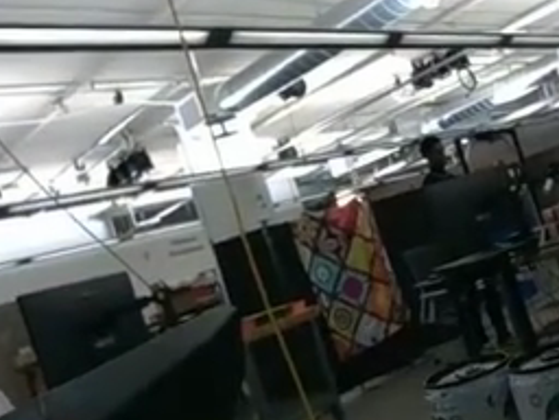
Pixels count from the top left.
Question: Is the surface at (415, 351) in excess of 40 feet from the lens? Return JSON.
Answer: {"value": false}

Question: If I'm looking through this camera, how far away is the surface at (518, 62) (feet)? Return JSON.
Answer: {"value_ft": 17.1}

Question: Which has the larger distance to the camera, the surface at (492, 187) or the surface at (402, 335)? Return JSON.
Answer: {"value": "surface at (402, 335)"}

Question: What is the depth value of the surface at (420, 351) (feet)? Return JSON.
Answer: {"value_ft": 18.9}

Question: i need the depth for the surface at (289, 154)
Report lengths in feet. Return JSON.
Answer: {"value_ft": 17.6}

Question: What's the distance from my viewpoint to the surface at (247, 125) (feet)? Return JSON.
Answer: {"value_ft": 17.6}

